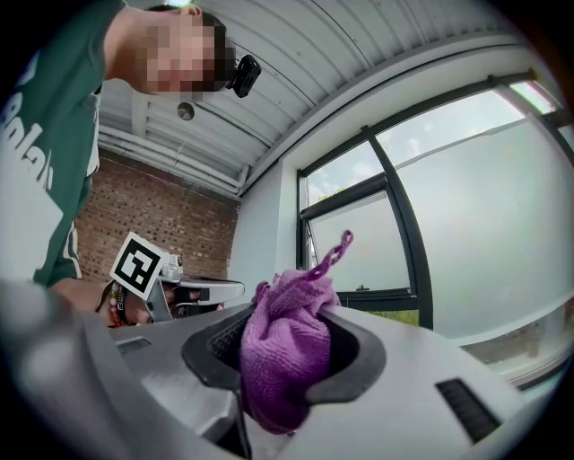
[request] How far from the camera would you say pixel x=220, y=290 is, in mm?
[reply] 181 mm
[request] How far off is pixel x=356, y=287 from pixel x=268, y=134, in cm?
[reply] 193.5 cm
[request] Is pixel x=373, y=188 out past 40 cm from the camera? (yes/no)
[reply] yes
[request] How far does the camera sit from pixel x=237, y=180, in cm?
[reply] 191.6 cm
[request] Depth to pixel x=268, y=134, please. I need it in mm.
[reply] 1458 mm
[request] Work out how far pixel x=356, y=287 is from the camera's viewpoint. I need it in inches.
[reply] 40.2 in
